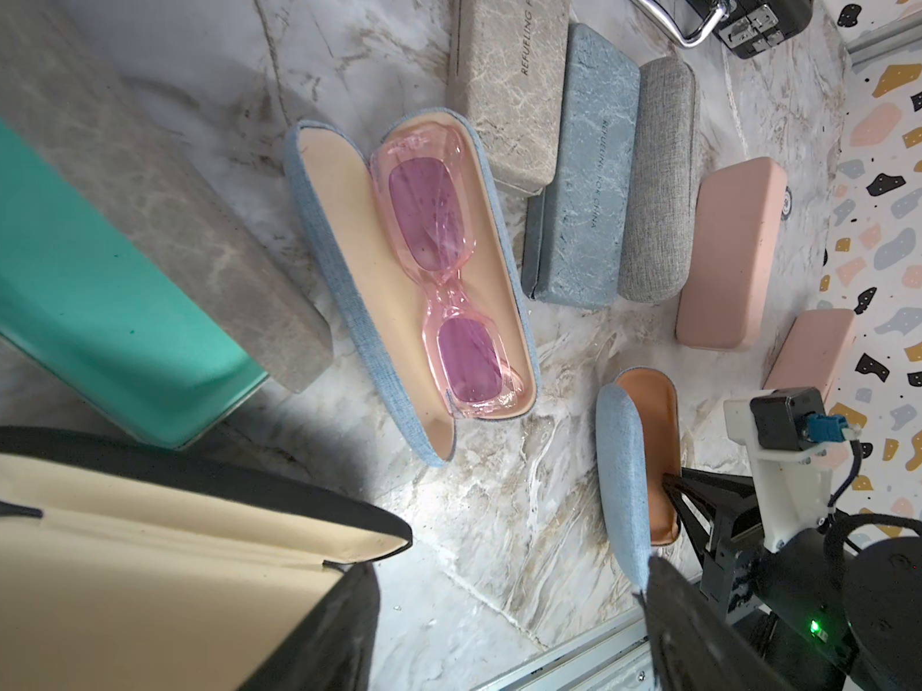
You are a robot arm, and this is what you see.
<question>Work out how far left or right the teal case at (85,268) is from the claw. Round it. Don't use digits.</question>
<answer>six inches to the left</answer>
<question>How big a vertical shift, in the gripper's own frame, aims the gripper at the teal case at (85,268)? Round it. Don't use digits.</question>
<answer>two inches up</answer>
